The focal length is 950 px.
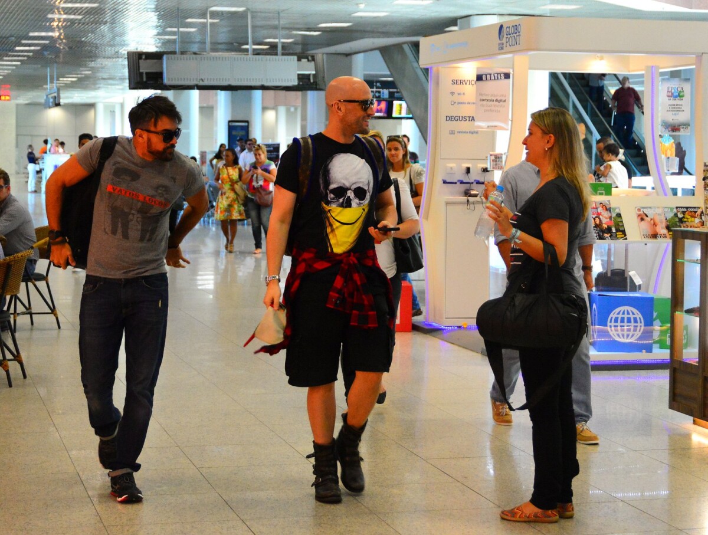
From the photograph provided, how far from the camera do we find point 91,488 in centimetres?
376

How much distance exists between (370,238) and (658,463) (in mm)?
1729

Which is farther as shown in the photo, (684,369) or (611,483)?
(684,369)

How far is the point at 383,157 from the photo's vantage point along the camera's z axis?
3.79 meters

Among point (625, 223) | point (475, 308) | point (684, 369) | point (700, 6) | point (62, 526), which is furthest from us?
point (700, 6)

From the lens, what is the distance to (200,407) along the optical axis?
512 centimetres

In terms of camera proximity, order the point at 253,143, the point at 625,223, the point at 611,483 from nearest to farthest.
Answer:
the point at 611,483
the point at 625,223
the point at 253,143

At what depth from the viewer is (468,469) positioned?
4070 mm

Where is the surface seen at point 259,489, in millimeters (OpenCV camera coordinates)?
(-375, 884, 3771)

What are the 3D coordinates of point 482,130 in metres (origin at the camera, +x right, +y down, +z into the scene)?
(1.07, -1.14, 7.88)

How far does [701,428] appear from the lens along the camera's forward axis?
15.9 feet

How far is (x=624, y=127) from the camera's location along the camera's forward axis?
14.4m

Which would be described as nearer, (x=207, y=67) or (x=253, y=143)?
(x=207, y=67)

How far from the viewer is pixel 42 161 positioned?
39.3 m

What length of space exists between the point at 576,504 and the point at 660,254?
12.7ft

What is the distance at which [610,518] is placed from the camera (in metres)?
3.52

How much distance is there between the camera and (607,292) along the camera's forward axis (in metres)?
6.49

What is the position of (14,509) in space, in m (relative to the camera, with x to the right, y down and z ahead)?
(-1.25, 0.89, 3.50)

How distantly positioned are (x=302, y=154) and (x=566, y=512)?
5.43 feet

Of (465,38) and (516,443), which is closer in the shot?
(516,443)

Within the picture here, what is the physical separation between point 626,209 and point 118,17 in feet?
36.4

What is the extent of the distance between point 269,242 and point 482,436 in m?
1.68

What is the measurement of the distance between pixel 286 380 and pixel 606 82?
1034 cm
